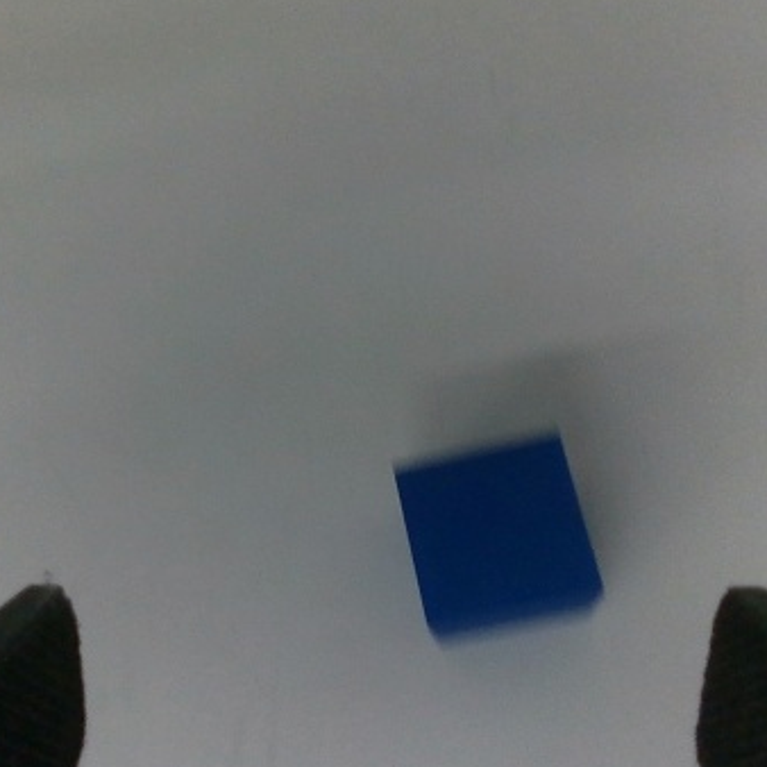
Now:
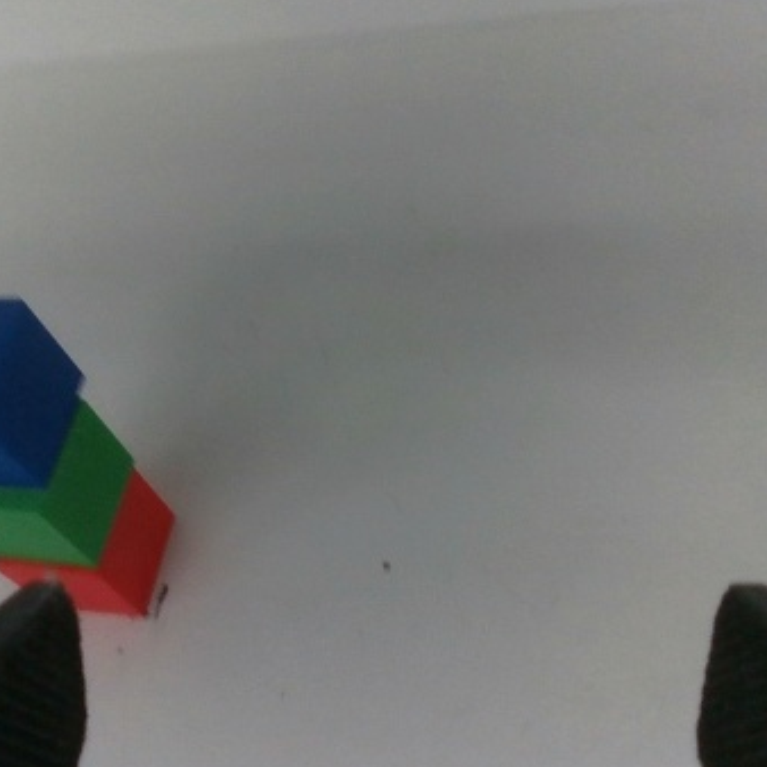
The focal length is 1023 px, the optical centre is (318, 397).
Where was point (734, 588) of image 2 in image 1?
on the gripper
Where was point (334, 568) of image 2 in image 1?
out of view
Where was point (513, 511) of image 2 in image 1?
[105, 350]
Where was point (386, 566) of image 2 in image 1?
out of view
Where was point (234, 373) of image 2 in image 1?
out of view
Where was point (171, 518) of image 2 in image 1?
out of view
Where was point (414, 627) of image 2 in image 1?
[10, 511]
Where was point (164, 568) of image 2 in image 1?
out of view
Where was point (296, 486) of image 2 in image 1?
out of view
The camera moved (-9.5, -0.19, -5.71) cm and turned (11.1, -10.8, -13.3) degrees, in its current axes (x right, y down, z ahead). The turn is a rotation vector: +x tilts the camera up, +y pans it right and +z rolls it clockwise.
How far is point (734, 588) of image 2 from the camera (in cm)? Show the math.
Same point in image 1: it moves with the camera, so can't triangulate
Depth ≈ 11.5 cm
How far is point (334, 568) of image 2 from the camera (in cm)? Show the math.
Same point in image 1: out of view, so can't triangulate
Depth ≈ 44.8 cm
